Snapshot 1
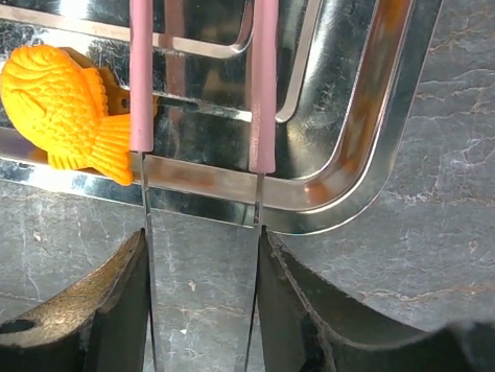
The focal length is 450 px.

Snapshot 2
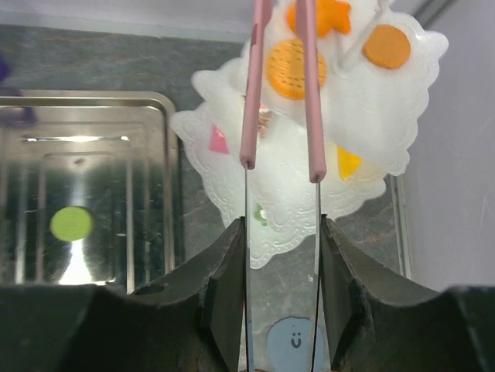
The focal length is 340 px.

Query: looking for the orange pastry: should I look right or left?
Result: right
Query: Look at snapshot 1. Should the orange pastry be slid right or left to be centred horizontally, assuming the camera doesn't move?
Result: right
